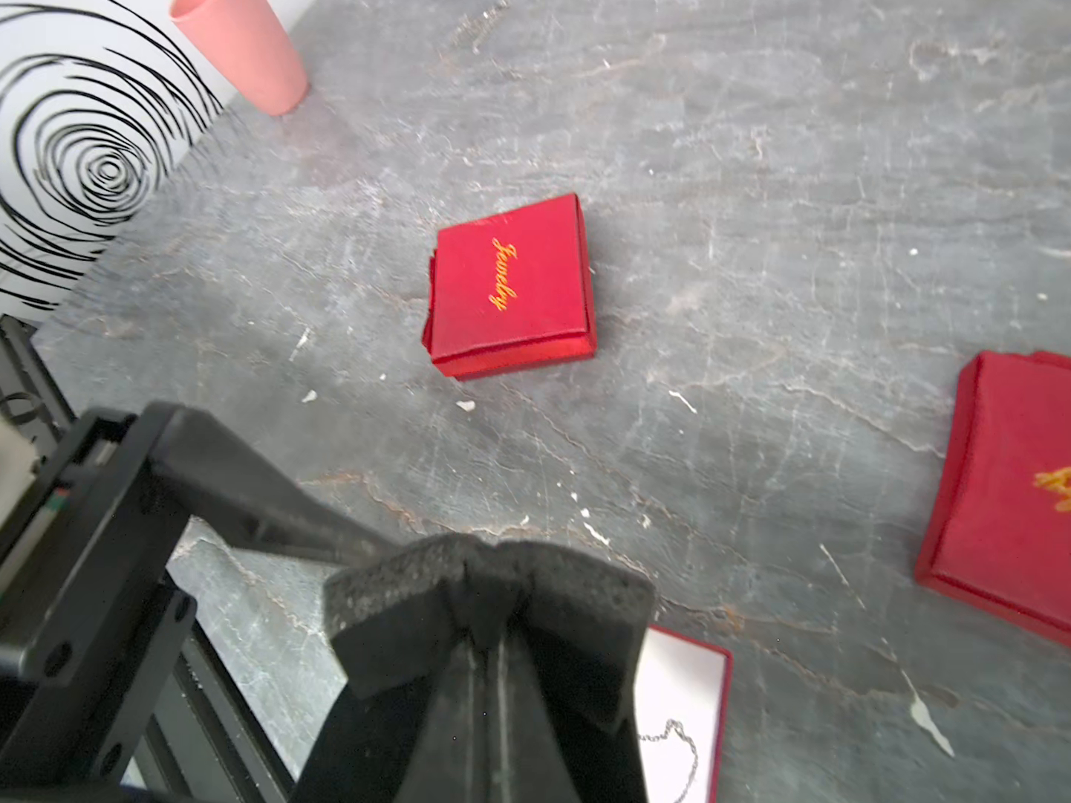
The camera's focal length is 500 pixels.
Query: What is the depth value of the red box @ (509, 273), in centimetres?
Result: 26.9
Query: Please check if the red box @ (509, 273)'s width goes beyond 6 cm. Answer yes or no.
Result: Yes.
